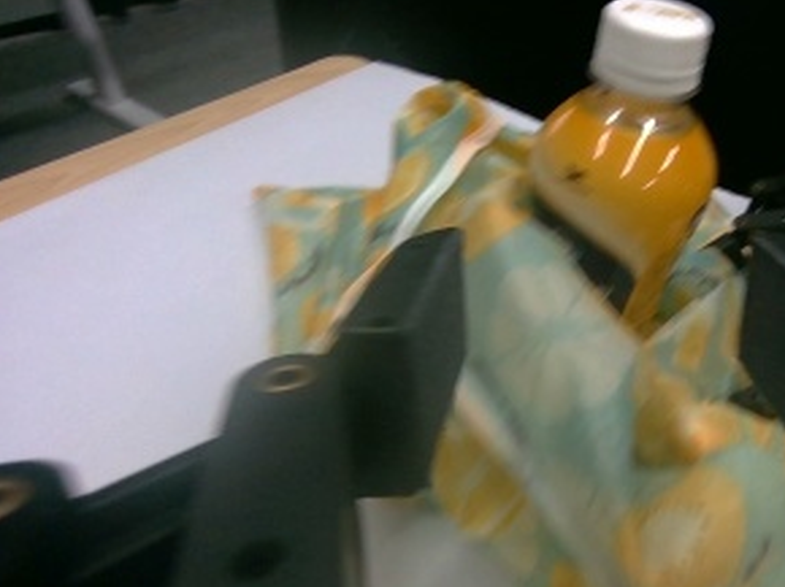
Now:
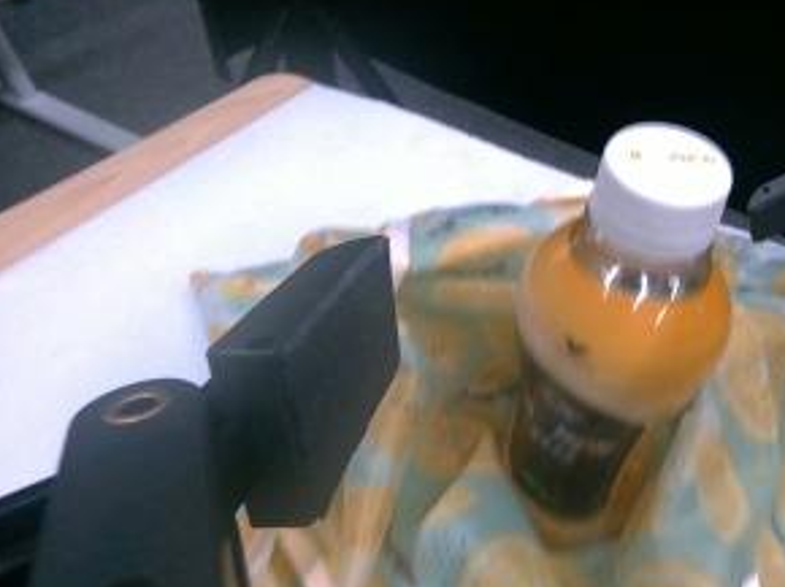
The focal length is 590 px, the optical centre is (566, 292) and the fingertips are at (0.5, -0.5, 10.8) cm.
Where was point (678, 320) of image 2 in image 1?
[664, 153]
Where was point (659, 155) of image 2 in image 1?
[650, 9]
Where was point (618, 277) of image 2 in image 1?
[618, 119]
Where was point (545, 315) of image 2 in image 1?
[555, 153]
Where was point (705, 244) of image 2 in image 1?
[689, 85]
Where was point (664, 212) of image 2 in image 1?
[657, 44]
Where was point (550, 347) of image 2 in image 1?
[555, 179]
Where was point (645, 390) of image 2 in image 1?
[637, 219]
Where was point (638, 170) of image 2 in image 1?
[633, 17]
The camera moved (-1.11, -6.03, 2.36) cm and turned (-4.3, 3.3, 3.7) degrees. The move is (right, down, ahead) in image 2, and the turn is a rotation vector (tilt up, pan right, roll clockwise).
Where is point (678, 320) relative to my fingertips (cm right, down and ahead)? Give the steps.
In image 1: (664, 153)
Lens distortion: small
Corrected for the turn = (664, 153) rotated by (4.3, -3.3, -3.7) degrees = (620, 102)
Disparity in y = 102 − 320 = -218 px
Pixels from centre = 102 − 292 = -190 px
Depth = (focal length × move down − pixels from centre × move ahead) / disparity = (590 × (-6.03) − (-190) × 2.36) / (-218) = (-3557.7 − (-448.4)) / (-218) = -3109.3 / (-218) = 14.3 cm
Right of the camera = (x − centre x) × depth / focal length = (678 − 566) × 14.3 / 590 = 2.7 cm
Down from the camera = (y − centre y) × depth / focal length = (320 − 292) × 14.3 / 590 = 0.7 cm
From the fingertips = (right, down, depth) − fingertips = (2.7, 0.7, 14.3) − (0.5, -0.5, 10.8) = (2.2, 1.2, 3.5) cm
Between the fingers? no
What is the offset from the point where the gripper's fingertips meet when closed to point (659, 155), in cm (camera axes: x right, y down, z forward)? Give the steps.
In image 1: (650, 9)
Lens distortion: small
Corrected for the turn = (650, 9) rotated by (4.3, -3.3, -3.7) degrees = (598, -50)
Disparity in y = -50 − 155 = -205 px
Pixels from centre = -50 − 292 = -342 px
Depth = (focal length × move down − pixels from centre × move ahead) / disparity = (590 × (-6.03) − (-342) × 2.36) / (-205) = (-3557.7 − (-807.12)) / (-205) = -2750.58 / (-205) = 13.4 cm
Right of the camera = (x − centre x) × depth / focal length = (659 − 566) × 13.4 / 590 = 2.1 cm
Down from the camera = (y − centre y) × depth / focal length = (155 − 292) × 13.4 / 590 = -3.1 cm
From the fingertips = (right, down, depth) − fingertips = (2.1, -3.1, 13.4) − (0.5, -0.5, 10.8) = (1.6, -2.6, 2.6) cm
Between the fingers? no
